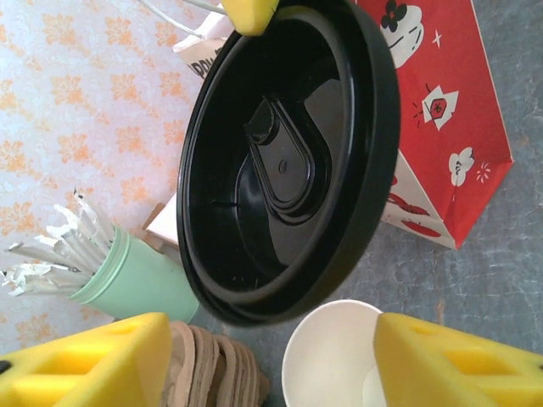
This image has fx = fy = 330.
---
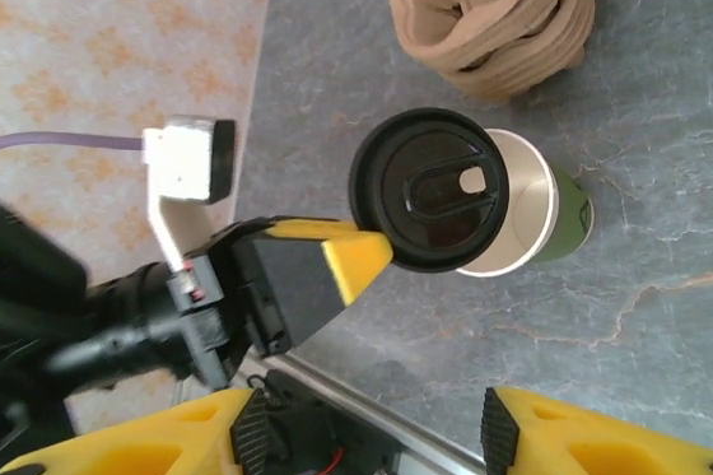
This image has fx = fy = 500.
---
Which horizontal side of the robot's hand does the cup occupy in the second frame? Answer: right
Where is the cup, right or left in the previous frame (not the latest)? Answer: left
